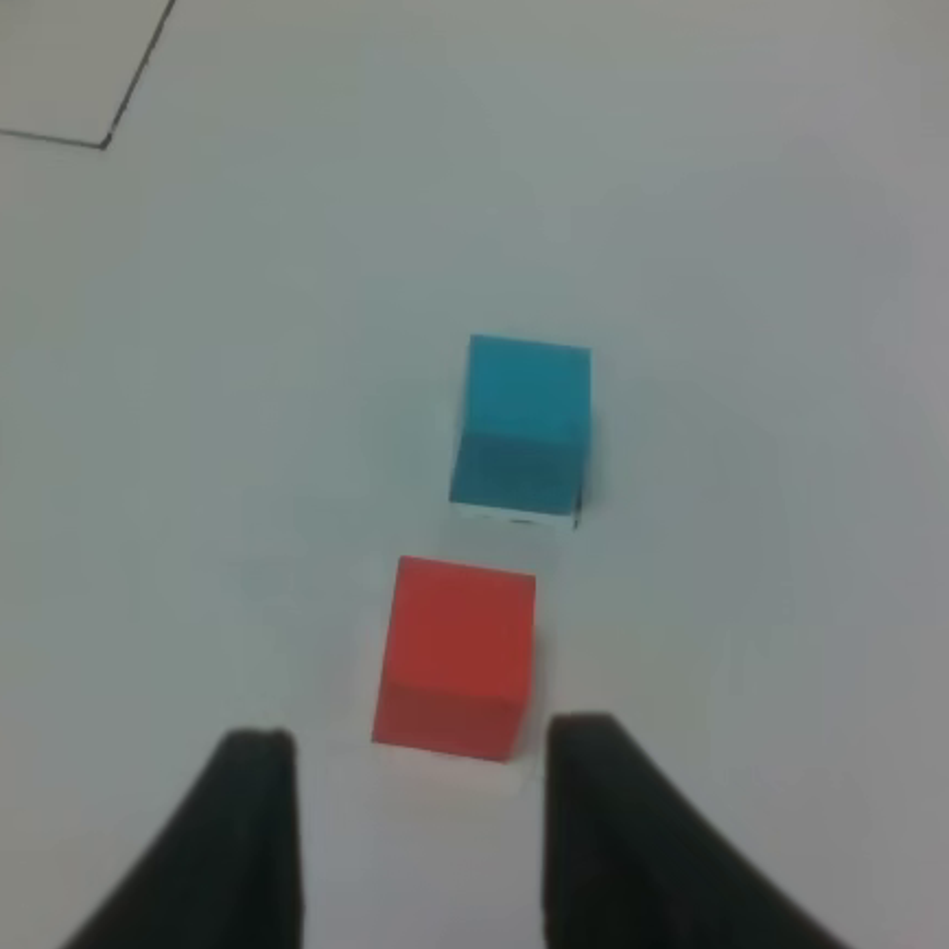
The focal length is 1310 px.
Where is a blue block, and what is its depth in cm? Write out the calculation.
Location: (528, 416)
Edge pixels: (515, 512), (537, 343)
Size in the image = √((537 - 515)² + (512 - 343)²) = 170 px
True size ≈ 5.5 cm
Depth = focal length × true size / size in the image = 1310 × 5.5 / 170 = 42.4 cm
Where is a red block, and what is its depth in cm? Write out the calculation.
Location: (455, 678)
Edge pixels: (445, 750), (474, 567)
Size in the image = √((474 - 445)² + (750 - 567)²) = 185 px
True size ≈ 5.1 cm
Depth = focal length × true size / size in the image = 1310 × 5.1 / 185 = 36.1 cm
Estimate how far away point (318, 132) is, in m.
0.54
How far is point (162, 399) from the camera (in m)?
0.45
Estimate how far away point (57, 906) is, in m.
0.34
